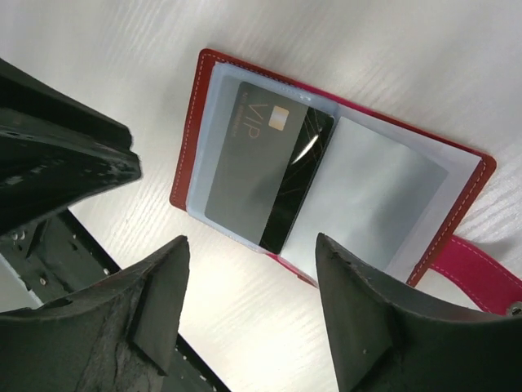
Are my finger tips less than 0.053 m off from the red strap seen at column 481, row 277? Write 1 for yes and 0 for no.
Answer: 0
